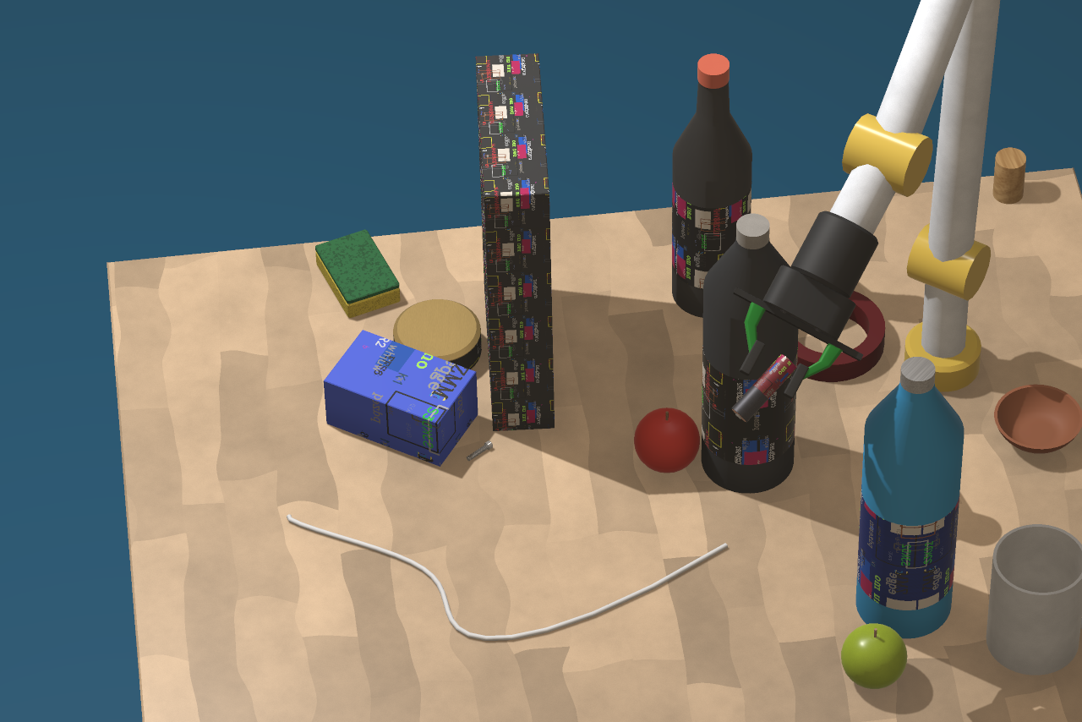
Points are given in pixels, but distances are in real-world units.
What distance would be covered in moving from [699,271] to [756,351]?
450mm

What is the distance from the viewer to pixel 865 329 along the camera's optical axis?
14.338 ft

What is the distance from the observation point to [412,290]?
4.423 meters

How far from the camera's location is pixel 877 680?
403.1 cm

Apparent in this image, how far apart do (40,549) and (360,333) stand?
839 mm

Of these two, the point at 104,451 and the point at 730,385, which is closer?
the point at 730,385

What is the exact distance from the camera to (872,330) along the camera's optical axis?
170.89 inches

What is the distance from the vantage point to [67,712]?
4.843 metres

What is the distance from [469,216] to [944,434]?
4.961 feet

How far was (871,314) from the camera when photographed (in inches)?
171.49

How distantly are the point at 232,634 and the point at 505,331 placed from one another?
0.380m

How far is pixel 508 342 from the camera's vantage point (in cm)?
420.2

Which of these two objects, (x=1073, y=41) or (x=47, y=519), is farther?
(x=1073, y=41)

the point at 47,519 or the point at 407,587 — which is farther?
the point at 47,519

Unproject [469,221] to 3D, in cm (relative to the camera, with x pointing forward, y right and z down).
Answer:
(535.6, -8.5, -16.7)

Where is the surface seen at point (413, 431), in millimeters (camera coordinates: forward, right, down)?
(4241, -120, 67)

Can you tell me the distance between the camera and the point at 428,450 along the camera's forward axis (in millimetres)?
4250
